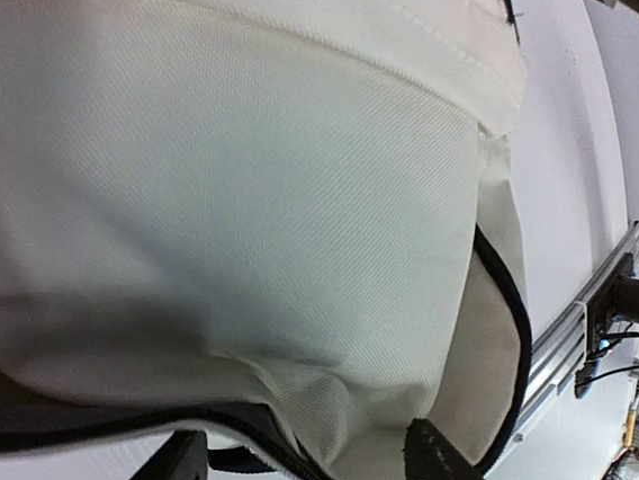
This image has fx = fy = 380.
[INFO] pixel 523,195 camera depth: 32.7 cm
[INFO] pixel 438,433 distance to camera: 8.2 cm
[INFO] pixel 432,437 depth estimate: 8.0 cm
[INFO] pixel 547,35-pixel 142,301 closer to camera: pixel 142,301
